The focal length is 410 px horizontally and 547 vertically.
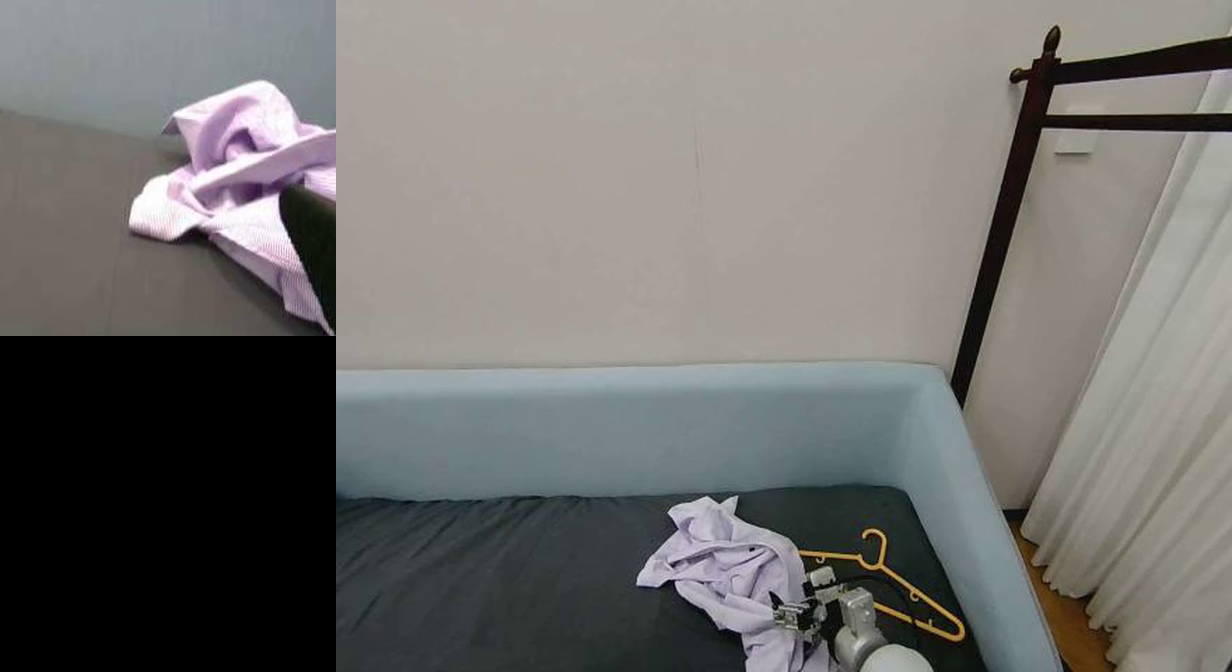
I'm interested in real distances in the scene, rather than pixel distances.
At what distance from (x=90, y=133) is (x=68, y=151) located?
0.079 metres

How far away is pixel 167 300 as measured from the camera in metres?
0.384

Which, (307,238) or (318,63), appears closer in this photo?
(307,238)

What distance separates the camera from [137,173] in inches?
22.79

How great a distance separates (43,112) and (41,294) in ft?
1.424

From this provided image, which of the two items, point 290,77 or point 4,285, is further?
point 290,77

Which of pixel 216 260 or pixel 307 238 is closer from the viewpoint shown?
pixel 307 238

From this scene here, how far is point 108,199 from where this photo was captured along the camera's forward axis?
50.6 centimetres

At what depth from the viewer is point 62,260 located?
0.396 meters

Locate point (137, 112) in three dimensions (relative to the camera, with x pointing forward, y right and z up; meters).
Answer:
(0.743, -0.058, 0.075)

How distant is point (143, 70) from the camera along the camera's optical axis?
2.363 feet

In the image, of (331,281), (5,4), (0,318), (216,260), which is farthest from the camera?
(5,4)

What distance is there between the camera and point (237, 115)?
493 mm

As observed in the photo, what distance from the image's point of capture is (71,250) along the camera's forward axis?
1.349 feet

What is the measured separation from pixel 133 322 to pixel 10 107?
1.640 ft

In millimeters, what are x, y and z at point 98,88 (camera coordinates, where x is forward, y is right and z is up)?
(729, -127, 107)

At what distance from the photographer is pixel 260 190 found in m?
0.460

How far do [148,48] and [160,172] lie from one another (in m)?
0.196

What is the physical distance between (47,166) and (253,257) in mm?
284

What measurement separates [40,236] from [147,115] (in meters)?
0.364

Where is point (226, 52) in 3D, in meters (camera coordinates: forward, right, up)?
(0.718, 0.092, 0.144)

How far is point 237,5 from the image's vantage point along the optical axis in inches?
27.40

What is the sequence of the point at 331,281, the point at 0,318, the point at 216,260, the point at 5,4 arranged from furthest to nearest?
the point at 5,4
the point at 216,260
the point at 0,318
the point at 331,281
